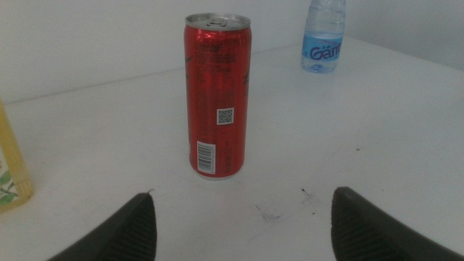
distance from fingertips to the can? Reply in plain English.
Roughly 171 millimeters.
